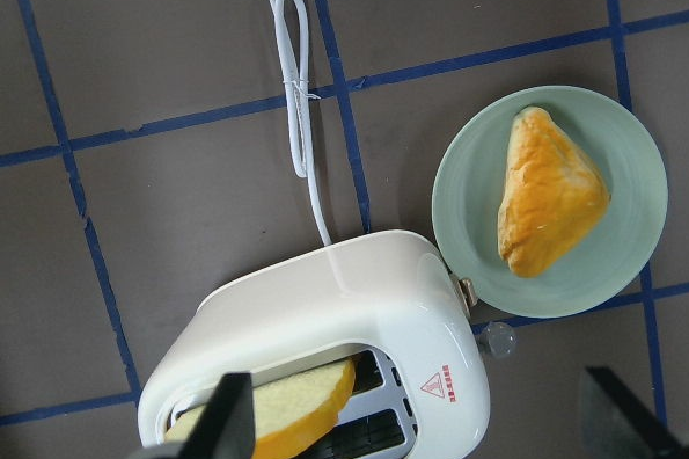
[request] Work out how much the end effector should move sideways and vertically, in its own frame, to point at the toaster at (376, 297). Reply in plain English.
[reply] The alignment correction needed for the toaster at (376, 297) in the gripper's frame is 10 mm left and 28 mm down.
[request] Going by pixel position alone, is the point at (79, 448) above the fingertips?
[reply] No.
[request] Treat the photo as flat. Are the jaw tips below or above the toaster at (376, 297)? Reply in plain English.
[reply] In the photo, the jaw tips are below the toaster at (376, 297).
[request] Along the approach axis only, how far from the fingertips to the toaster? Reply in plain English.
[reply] The forward offset of the toaster from the gripper's fingertips along the tool axis is 176 mm.
